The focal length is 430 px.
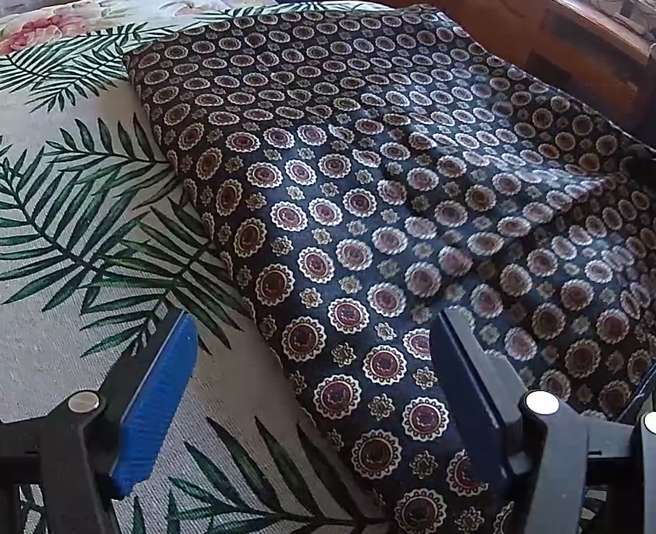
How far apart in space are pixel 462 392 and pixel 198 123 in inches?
7.43

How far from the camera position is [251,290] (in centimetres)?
17.0

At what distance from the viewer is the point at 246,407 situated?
14.7cm

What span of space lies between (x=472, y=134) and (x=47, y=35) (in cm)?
112.4

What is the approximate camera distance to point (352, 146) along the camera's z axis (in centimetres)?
22.7

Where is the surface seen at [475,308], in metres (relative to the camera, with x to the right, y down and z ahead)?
(0.064, 0.019, 0.179)

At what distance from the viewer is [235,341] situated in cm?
16.3

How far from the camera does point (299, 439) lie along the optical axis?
14.4 cm

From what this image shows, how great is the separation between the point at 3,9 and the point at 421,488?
2124 mm

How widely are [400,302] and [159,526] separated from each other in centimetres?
12.3

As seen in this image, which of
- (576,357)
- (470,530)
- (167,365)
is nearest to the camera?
(167,365)

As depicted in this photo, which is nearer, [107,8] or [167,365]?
[167,365]

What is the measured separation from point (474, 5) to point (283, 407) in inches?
58.87

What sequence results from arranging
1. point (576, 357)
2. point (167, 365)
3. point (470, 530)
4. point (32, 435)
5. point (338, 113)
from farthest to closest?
point (338, 113) > point (576, 357) > point (470, 530) > point (167, 365) > point (32, 435)

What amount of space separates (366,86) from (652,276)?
8.78 inches

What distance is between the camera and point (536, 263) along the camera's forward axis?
193 millimetres

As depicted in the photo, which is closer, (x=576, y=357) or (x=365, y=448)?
(x=365, y=448)

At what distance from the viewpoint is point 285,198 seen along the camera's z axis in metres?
0.187

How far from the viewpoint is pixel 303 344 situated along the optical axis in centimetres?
15.5

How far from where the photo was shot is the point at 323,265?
17.3 centimetres

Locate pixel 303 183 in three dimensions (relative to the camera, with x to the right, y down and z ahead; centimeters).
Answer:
(-1.1, -3.8, 19.7)

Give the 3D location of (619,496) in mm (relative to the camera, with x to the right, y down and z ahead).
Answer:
(57, 47, 61)

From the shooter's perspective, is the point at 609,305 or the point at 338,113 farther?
the point at 338,113
